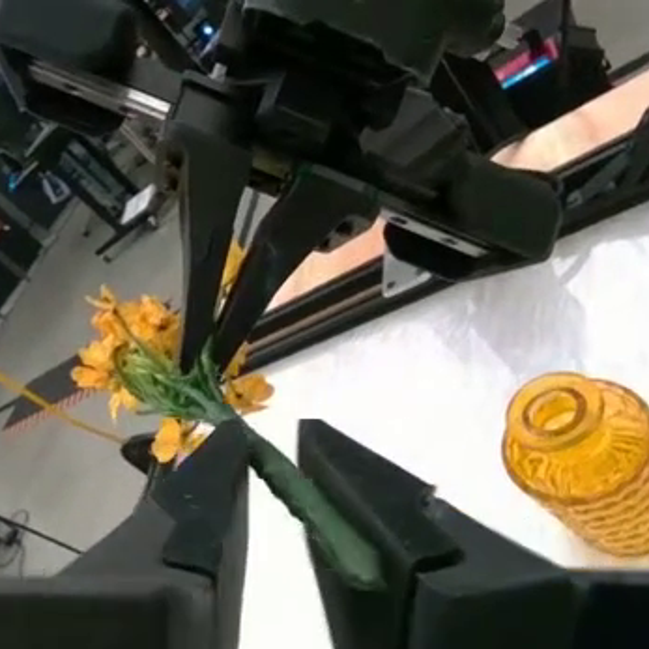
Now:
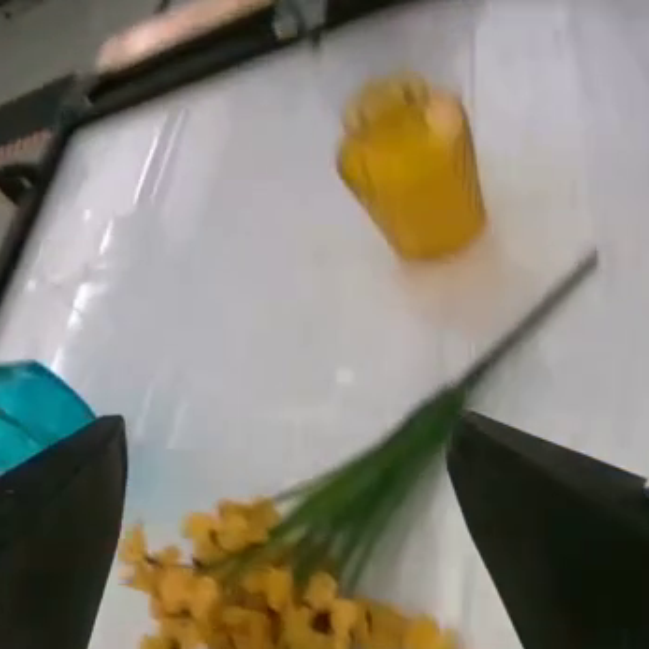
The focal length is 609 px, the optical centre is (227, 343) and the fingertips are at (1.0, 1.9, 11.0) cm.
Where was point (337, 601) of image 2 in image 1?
out of view
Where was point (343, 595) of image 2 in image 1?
out of view
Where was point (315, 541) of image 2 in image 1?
out of view
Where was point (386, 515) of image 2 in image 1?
out of view
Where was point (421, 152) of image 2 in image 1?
[608, 461]
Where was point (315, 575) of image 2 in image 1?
out of view
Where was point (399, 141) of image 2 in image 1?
[581, 450]
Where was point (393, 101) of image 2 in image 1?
[567, 413]
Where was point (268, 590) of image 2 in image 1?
out of view
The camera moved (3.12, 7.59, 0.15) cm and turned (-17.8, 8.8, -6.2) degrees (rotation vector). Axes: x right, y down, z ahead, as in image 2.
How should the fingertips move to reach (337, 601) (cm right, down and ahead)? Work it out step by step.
Same point in image 1: out of view, so can't triangulate
Depth by eye ≈ 24.9 cm
Right of the camera = (x - centre x) × depth / focal length = (337 - 227) × 24.9 / 609 = 4.5 cm
Down from the camera = (y - centre y) × depth / focal length = (601 - 343) × 24.9 / 609 = 10.5 cm
From the fingertips = (right, down, depth) - fingertips = (4.5, 10.5, 24.9) - (1.0, 1.9, 11.0) = (3.5, 8.6, 13.9) cm
Between the fingers? no
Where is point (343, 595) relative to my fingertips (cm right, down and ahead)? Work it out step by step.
Same point in image 1: out of view, so can't triangulate
Depth by eye ≈ 28.3 cm
Right of the camera = (x - centre x) × depth / focal length = (343 - 227) × 28.3 / 609 = 5.4 cm
Down from the camera = (y - centre y) × depth / focal length = (595 - 343) × 28.3 / 609 = 11.7 cm
From the fingertips = (right, down, depth) - fingertips = (5.4, 11.7, 28.3) - (1.0, 1.9, 11.0) = (4.4, 9.8, 17.3) cm
Between the fingers? no
